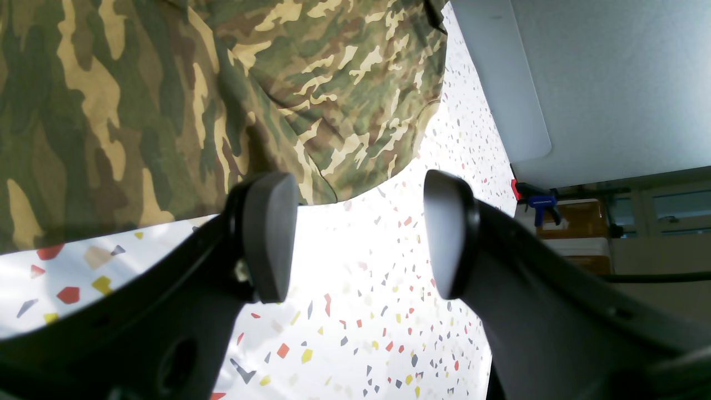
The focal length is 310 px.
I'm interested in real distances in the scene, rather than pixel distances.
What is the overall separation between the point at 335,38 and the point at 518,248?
1.087 ft

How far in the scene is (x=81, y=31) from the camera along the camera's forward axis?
0.167 metres

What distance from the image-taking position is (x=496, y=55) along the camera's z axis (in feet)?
2.182

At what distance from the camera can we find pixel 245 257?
0.262ft

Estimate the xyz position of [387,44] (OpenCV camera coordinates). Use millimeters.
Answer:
(41, -214, 418)

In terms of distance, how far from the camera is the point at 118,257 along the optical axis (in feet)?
0.568

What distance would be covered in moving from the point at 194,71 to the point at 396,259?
287mm

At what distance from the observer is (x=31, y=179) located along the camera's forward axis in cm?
14.8

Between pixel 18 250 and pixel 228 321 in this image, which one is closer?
pixel 228 321

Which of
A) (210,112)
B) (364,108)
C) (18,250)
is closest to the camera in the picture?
(18,250)

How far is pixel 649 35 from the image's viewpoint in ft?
1.727

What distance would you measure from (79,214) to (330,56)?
0.261m

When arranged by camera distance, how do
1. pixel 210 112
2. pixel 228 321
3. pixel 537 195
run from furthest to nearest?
1. pixel 537 195
2. pixel 210 112
3. pixel 228 321

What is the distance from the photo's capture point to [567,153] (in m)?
0.698

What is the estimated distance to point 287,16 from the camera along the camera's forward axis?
0.285 metres

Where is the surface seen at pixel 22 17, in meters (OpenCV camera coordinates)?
(-0.169, -0.092, 0.149)

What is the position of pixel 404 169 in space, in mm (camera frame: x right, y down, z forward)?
(63, -43, 421)

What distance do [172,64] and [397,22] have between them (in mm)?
347

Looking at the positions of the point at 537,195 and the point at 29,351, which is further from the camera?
the point at 537,195

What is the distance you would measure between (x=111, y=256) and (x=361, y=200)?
0.747 feet

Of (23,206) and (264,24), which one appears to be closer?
(23,206)

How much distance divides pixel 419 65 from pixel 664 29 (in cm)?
44.4

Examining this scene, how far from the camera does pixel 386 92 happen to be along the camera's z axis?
1.320 feet
